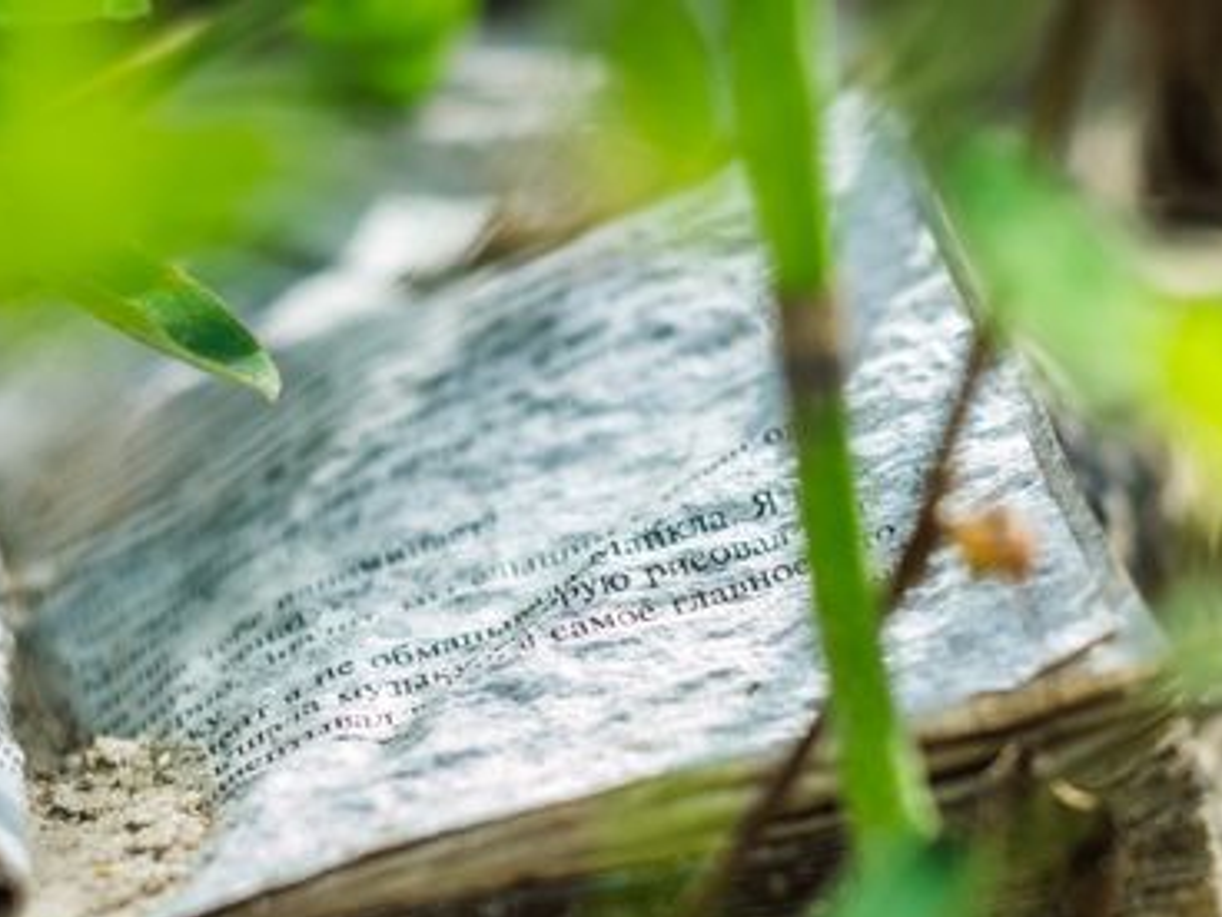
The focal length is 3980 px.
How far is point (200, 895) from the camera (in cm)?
46.0
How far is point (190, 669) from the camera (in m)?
0.528
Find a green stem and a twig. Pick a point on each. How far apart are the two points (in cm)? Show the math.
Green stem: pixel (848, 593), depth ≈ 40.1 cm
Twig: pixel (801, 755), depth ≈ 42.9 cm
Difference across the image ≈ 1.8 cm
Depth difference = 42.9 − 40.1 = 2.8 cm
Straight-line distance = √(difference across the image² + depth difference²) = √(1.8² + 2.8²) = 3.3 cm
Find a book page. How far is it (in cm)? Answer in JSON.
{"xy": [519, 536], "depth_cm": 52.8}
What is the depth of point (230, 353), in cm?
46.2
